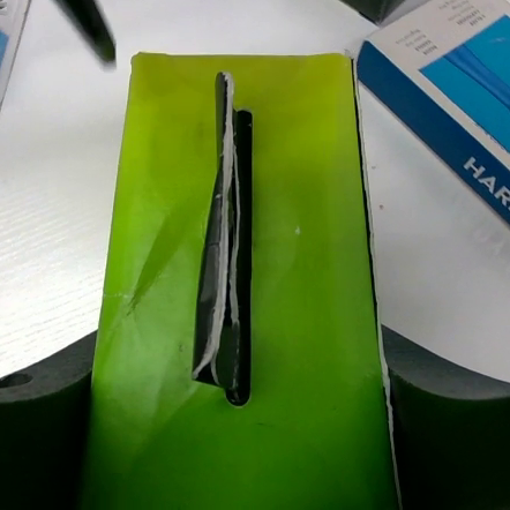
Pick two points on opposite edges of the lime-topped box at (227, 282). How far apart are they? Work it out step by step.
Physical size ≈ 4.8 cm
Edge pixels: (105, 282), (372, 282)
Size in the image = 372 − 105 = 267 px
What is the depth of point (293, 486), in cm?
6.7
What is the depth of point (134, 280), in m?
0.08
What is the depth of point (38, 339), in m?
0.26
